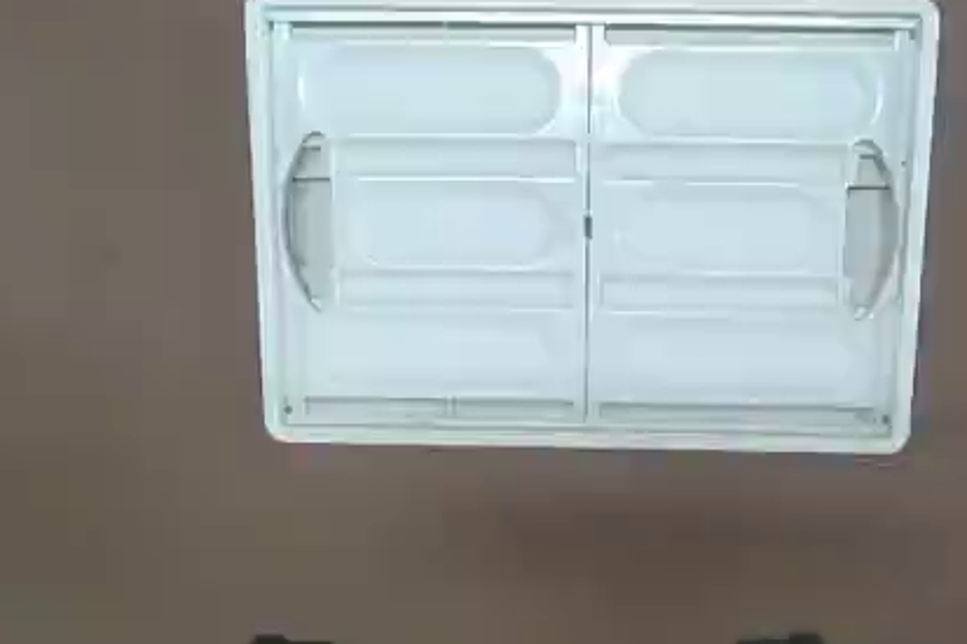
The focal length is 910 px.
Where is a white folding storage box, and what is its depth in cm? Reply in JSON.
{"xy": [574, 218], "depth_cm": 57.3}
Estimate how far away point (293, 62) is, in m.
0.558
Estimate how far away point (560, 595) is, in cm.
64.5
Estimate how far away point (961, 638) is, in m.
0.644
